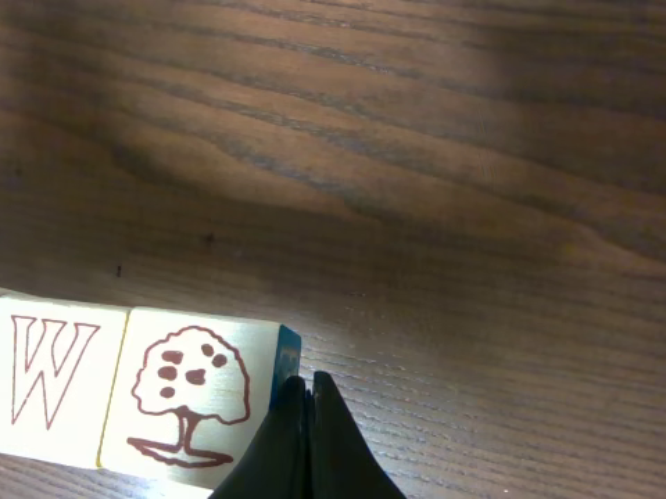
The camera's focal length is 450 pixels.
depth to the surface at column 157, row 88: 17.2 centimeters.
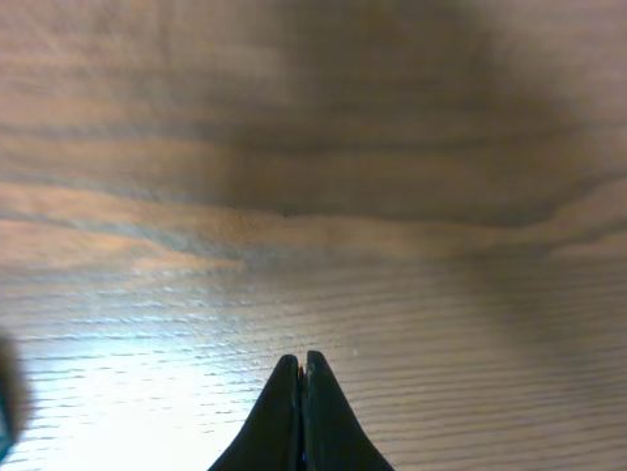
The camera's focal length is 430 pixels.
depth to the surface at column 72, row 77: 15.6 centimeters.
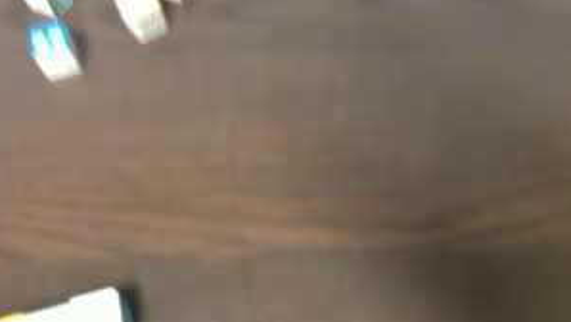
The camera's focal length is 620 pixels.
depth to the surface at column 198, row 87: 54.9 centimeters.
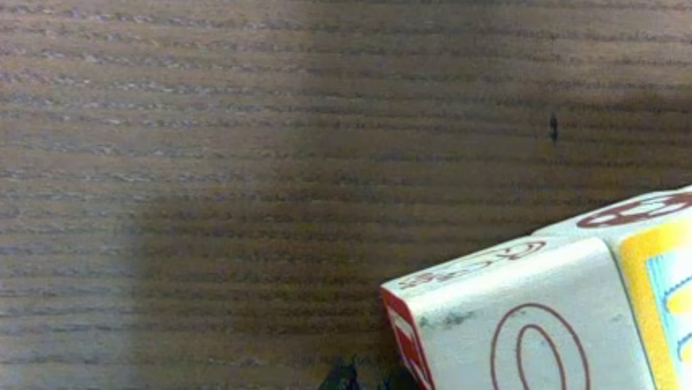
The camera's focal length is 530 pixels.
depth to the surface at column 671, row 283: 7.3 centimeters.
